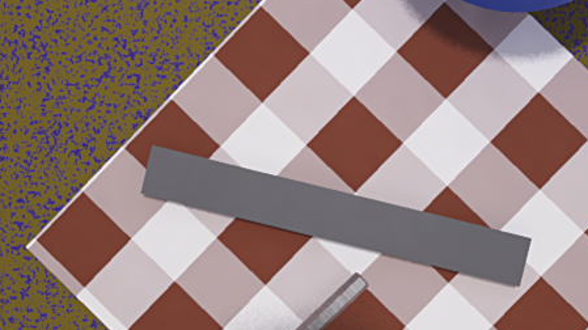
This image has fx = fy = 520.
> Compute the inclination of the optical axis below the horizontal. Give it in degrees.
86
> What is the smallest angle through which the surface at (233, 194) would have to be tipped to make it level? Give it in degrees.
0
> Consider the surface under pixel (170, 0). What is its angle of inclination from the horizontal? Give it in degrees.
0
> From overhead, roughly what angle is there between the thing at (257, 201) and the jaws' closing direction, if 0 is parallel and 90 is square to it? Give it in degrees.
14
